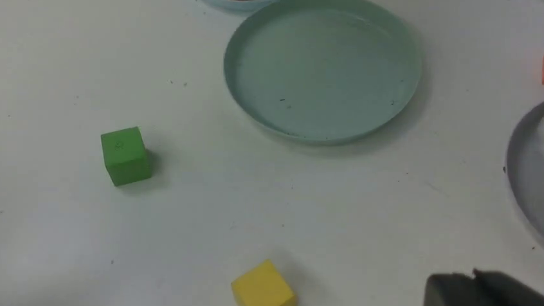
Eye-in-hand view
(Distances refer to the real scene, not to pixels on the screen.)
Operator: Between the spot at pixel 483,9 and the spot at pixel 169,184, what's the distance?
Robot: approximately 37.3 centimetres
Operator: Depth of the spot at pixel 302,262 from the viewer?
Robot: approximately 47.6 centimetres
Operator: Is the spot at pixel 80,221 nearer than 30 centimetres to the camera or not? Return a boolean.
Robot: false
